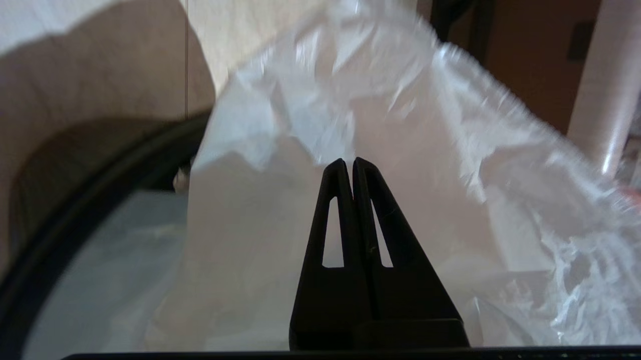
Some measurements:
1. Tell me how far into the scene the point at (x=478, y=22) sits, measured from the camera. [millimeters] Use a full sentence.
The estimated depth of the point at (x=478, y=22) from the camera is 870 millimeters.
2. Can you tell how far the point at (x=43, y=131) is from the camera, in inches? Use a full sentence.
The point at (x=43, y=131) is at a depth of 11.9 inches.
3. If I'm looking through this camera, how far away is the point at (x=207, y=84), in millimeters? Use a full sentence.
The z-distance from the camera to the point at (x=207, y=84) is 410 millimeters.
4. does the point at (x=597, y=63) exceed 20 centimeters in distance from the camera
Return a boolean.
true
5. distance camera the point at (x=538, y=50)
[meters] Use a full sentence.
The point at (x=538, y=50) is at a depth of 0.787 meters.
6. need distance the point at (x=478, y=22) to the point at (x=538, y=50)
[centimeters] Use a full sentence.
The vector from the point at (x=478, y=22) to the point at (x=538, y=50) has a length of 17.2 centimeters.
